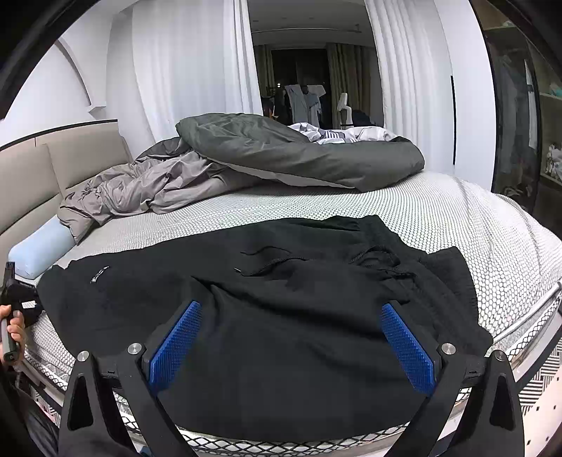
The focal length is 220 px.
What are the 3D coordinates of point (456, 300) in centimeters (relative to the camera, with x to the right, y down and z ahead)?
(18.0, 6.5, 16.9)

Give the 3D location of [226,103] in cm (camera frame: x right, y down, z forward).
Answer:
(-53.5, -120.2, 159.4)

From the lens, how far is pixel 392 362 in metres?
0.136

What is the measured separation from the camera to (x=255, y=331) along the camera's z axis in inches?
7.07

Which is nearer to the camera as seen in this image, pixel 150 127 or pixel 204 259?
pixel 204 259

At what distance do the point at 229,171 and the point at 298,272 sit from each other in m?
0.668

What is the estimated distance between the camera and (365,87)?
306.7 cm

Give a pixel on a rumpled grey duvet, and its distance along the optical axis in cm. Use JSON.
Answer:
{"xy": [299, 155], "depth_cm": 63.4}

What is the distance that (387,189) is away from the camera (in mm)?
652

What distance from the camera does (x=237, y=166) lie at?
0.716 metres

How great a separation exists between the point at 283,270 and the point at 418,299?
17.1cm

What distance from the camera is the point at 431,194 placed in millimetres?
546

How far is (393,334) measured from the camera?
3.51 inches

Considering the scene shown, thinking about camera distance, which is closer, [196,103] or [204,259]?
[204,259]

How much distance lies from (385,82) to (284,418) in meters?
2.430

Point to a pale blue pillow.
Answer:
[38,253]

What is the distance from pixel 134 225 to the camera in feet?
2.383

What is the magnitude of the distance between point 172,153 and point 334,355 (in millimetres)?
1253

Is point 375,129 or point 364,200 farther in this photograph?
point 375,129
